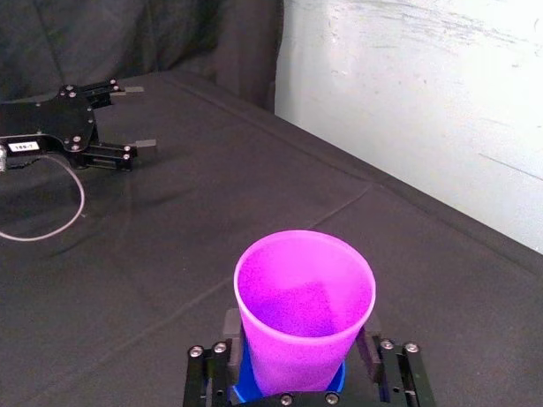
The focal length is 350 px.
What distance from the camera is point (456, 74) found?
2.005ft

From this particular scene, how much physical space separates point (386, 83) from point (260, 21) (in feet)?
0.99

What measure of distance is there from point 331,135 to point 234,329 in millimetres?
819

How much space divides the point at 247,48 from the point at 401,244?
0.62 meters

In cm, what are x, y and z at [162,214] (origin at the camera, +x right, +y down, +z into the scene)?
(-12.8, 1.3, 41.0)

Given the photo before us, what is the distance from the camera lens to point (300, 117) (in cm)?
99.2

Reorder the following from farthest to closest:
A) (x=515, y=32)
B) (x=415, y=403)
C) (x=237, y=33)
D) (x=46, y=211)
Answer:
1. (x=237, y=33)
2. (x=515, y=32)
3. (x=46, y=211)
4. (x=415, y=403)

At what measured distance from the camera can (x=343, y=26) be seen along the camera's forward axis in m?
0.76

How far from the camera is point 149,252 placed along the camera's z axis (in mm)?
363

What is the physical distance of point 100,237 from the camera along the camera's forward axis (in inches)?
14.91

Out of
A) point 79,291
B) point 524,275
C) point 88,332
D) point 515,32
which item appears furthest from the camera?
point 515,32

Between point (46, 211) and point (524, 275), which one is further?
point (46, 211)

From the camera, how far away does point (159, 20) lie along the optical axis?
73.3 centimetres

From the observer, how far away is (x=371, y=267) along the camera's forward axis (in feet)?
1.15

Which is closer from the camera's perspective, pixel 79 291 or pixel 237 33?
pixel 79 291

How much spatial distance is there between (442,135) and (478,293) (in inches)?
17.14

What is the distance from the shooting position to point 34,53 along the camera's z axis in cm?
65.6

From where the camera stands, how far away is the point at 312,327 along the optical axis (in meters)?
0.18

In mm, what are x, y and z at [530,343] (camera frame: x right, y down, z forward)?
(220, 119, 286)

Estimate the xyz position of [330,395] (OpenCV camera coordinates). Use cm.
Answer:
(2.1, 6.7, 11.9)

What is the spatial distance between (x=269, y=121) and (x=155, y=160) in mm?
210

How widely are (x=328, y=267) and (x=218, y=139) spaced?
1.390 feet

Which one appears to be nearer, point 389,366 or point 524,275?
point 389,366
